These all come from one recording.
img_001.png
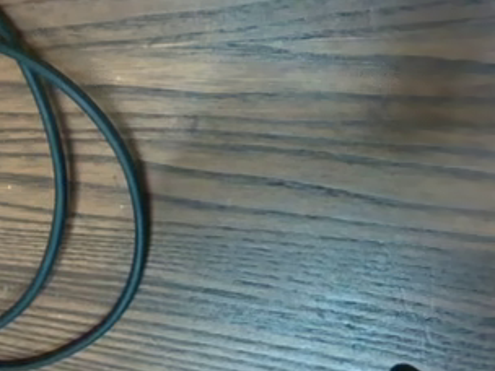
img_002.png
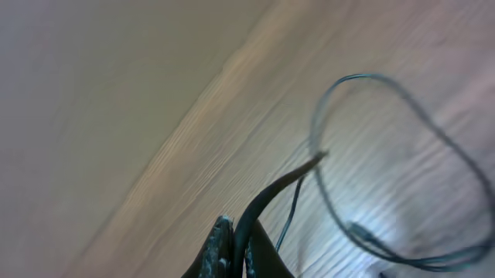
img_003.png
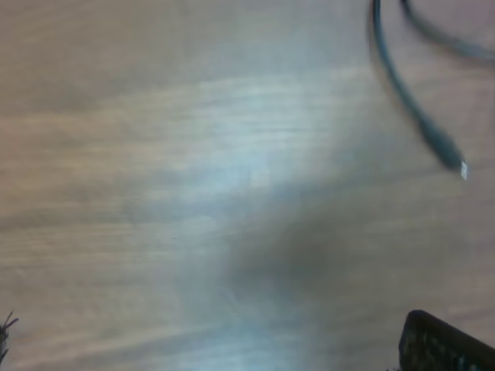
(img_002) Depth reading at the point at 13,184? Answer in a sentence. The picture puts the point at 13,184 at a depth of 428 millimeters.
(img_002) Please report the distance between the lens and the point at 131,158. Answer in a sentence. The distance from the camera to the point at 131,158 is 537 millimeters.
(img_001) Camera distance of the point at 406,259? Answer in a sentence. The camera sees the point at 406,259 at a depth of 148 millimeters.
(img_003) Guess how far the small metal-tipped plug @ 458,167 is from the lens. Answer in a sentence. Judging by eye, the small metal-tipped plug @ 458,167 is 260 millimeters from the camera.
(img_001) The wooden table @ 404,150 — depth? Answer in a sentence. The distance between the lens and the wooden table @ 404,150 is 139 millimeters.
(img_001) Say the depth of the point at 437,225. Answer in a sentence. The z-distance from the camera to the point at 437,225 is 144 millimeters.
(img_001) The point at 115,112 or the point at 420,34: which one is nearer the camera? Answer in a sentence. Between the point at 115,112 and the point at 420,34, the lens is nearest to the point at 420,34.
